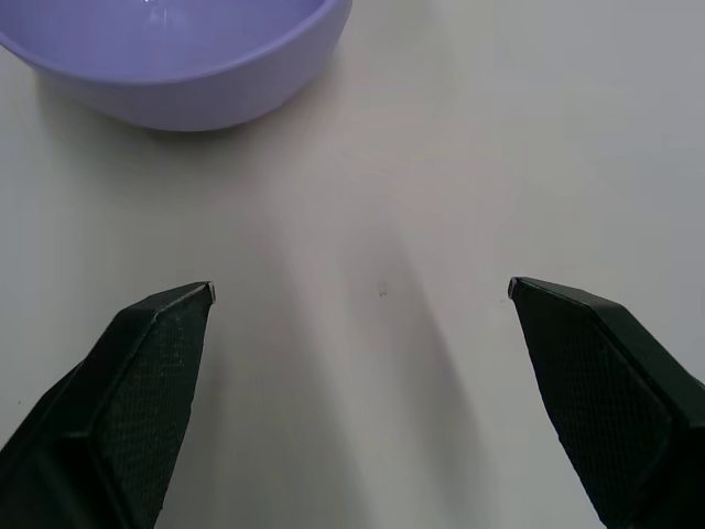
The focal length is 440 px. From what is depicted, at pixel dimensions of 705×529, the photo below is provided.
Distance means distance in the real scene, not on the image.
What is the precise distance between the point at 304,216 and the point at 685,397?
0.422 ft

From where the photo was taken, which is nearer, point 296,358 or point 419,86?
point 296,358

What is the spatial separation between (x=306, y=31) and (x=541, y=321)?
0.10 m

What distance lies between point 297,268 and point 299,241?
0.42 inches

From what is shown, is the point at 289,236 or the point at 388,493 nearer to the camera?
the point at 388,493

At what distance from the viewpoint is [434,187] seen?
170 millimetres

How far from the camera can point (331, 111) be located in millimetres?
184

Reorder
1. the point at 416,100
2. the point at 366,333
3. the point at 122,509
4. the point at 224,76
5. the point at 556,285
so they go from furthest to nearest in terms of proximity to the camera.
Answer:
the point at 416,100, the point at 366,333, the point at 224,76, the point at 556,285, the point at 122,509

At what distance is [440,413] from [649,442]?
8.2cm

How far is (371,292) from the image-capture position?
15.3 cm

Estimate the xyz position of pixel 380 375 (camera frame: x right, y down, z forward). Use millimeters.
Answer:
(11, 36, 142)

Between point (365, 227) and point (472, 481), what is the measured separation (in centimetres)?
9.1

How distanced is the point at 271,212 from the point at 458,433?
0.10 meters

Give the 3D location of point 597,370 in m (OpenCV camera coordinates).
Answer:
(0.041, 0.017, 0.070)

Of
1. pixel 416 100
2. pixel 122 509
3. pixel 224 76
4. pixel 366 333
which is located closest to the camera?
pixel 122 509

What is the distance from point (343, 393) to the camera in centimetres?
14.0

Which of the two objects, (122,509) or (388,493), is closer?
(122,509)

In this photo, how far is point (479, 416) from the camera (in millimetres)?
136

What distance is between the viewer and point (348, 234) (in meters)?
0.16

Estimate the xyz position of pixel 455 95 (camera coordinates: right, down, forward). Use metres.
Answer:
(0.047, -0.073, 0.188)

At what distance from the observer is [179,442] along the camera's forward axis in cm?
7.9

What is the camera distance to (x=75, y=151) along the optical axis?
175 millimetres

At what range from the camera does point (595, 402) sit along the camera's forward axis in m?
0.07
